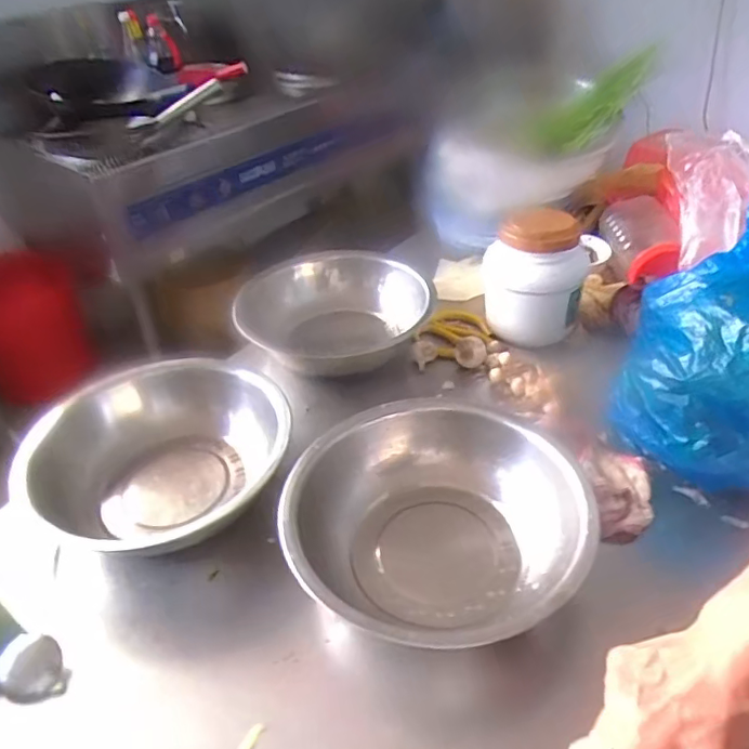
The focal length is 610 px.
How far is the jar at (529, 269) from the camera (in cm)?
82.8
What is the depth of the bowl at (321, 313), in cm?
88.4
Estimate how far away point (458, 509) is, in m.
0.53
